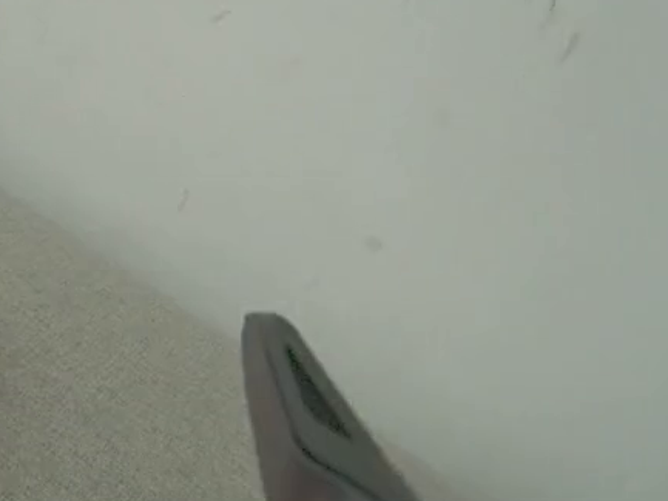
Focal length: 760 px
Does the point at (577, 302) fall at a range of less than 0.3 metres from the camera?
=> Nope
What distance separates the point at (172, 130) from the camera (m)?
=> 0.51 metres
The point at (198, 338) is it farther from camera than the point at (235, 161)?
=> Nope
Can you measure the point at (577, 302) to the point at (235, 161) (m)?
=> 0.22 metres
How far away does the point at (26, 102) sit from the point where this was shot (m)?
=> 0.53 metres
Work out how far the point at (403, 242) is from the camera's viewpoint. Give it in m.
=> 0.51 metres
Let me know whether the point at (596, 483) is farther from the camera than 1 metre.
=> Nope
